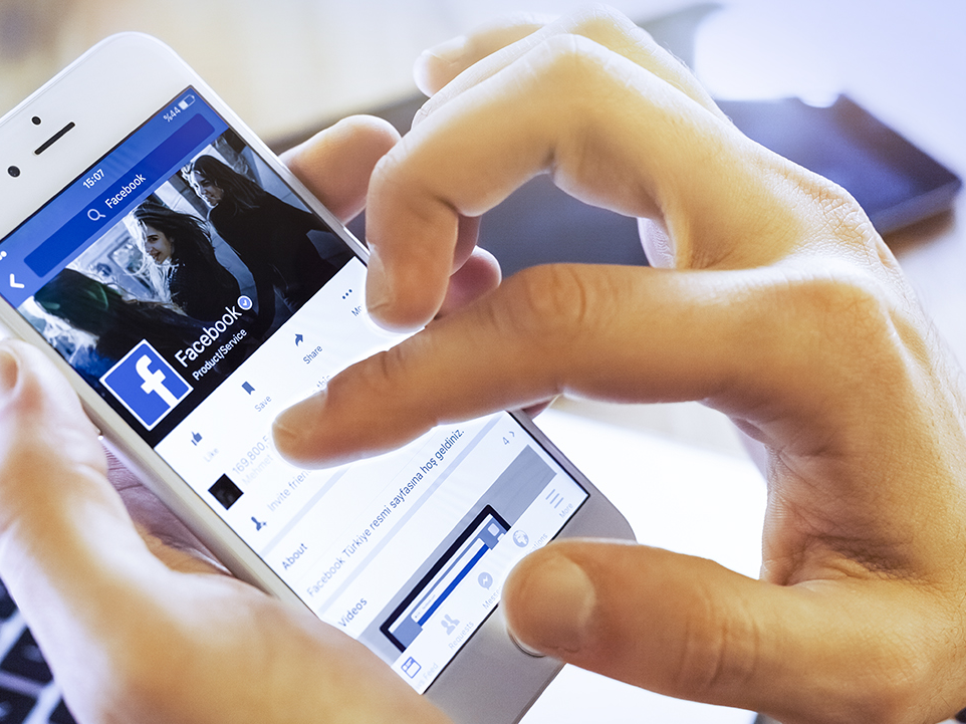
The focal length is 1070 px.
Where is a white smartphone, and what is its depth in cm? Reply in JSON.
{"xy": [239, 345], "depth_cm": 17.6}
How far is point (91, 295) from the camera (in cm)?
16.9
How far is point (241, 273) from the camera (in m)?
0.177
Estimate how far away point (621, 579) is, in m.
0.144
